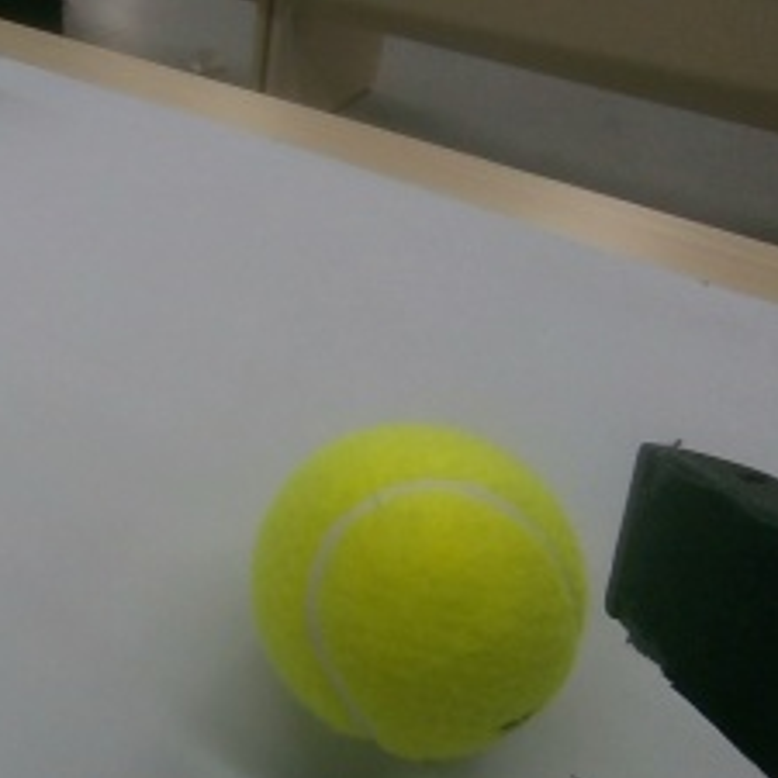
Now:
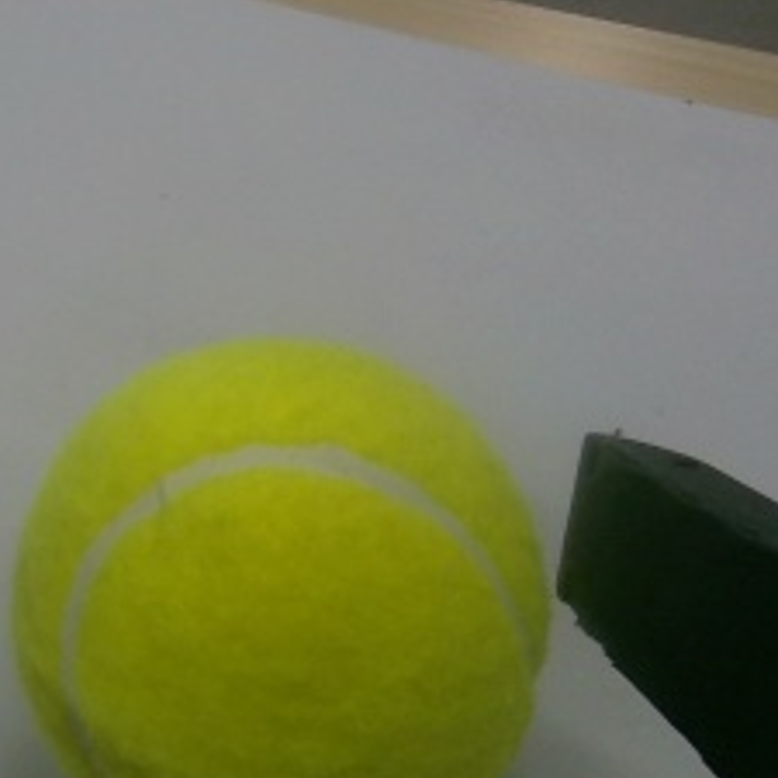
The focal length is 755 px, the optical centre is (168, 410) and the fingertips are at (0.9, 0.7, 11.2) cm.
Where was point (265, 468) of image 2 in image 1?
[435, 490]
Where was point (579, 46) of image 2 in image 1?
[621, 227]
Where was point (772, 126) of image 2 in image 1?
[772, 310]
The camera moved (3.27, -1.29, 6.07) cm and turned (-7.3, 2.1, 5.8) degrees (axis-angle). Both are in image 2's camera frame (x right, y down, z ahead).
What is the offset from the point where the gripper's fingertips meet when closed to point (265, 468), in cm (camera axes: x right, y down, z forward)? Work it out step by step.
Same point in image 1: (435, 490)
Lens distortion: small
Without the rotation = (435, 490) rotated by (7.3, -2.1, -5.8) degrees = (405, 368)
Shift in x = 405 - 265 = 140 px
Pixels from centre = 405 - 168 = 237 px
Depth = (focal length × move right - pixels from centre × move ahead) / shift = (755 × 3.27 - 237 × 6.07) / 140 = (2468.85 - 1438.59) / 140 = 1030.26 / 140 = 7.4 cm
Right of the camera = (x - centre x) × depth / focal length = (265 - 168) × 7.4 / 755 = 1.0 cm
Down from the camera = (y - centre y) × depth / focal length = (468 - 410) × 7.4 / 755 = 0.6 cm
Offset = (right, down, depth) - fingertips = (1.0, 0.6, 7.4) - (0.9, 0.7, 11.2) = (0.1, -0.1, -3.8) cm
If I closed now, would that point be between the fingertips? maybe
